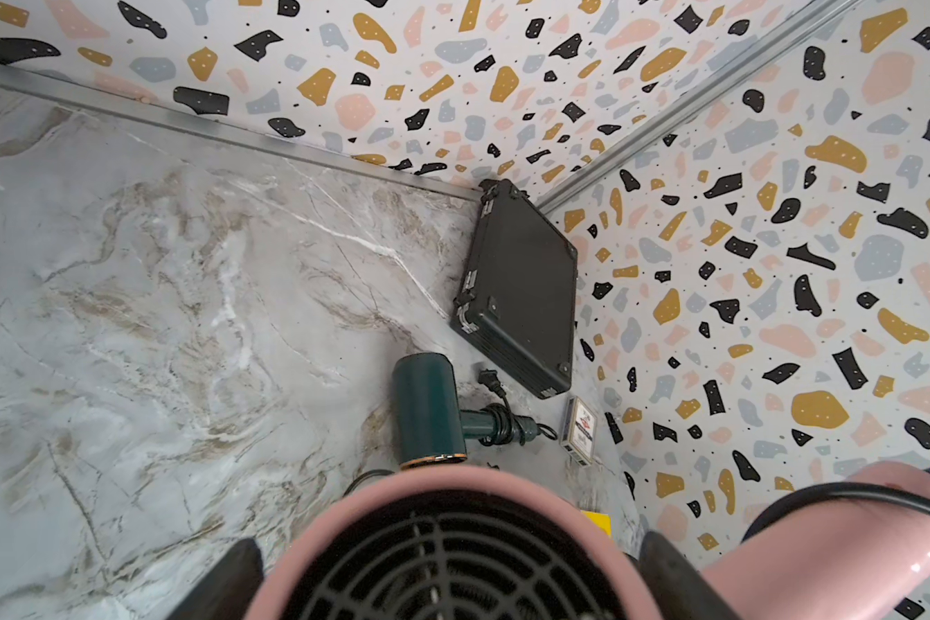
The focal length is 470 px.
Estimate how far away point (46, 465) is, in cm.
32.9
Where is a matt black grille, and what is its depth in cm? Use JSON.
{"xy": [451, 598], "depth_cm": 7.0}
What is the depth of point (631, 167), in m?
0.859
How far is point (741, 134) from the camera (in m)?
0.742
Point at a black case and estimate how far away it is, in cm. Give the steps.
Pixel: (521, 269)
Endpoints: (509, 375), (518, 189)
Apparent size = sqrt((518 - 509)^2 + (375 - 189)^2) = 186 px
Actual size: about 29.8 cm
Distance from the camera = focal length * actual size / apparent size = 470 * 29.8 / 186 = 75.3 cm
